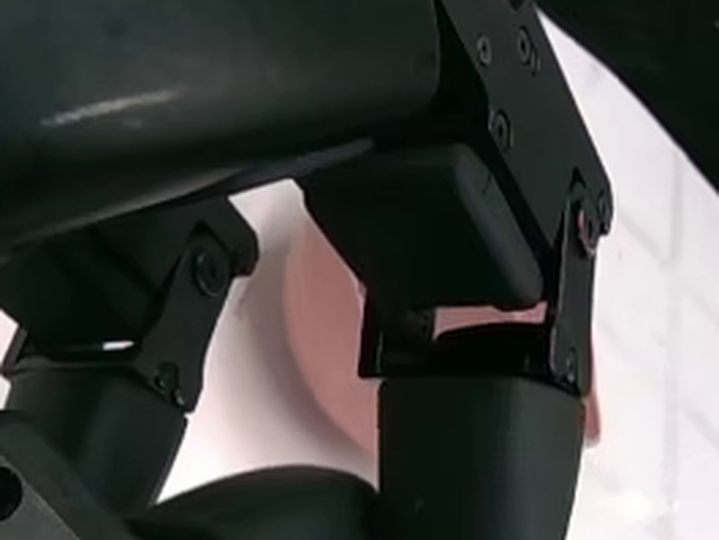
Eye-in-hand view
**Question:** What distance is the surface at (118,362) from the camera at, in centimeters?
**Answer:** 13.0 cm

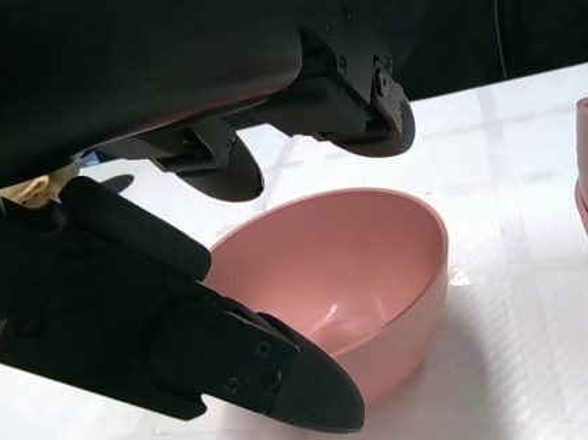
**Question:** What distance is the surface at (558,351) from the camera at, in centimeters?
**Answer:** 21.6 cm

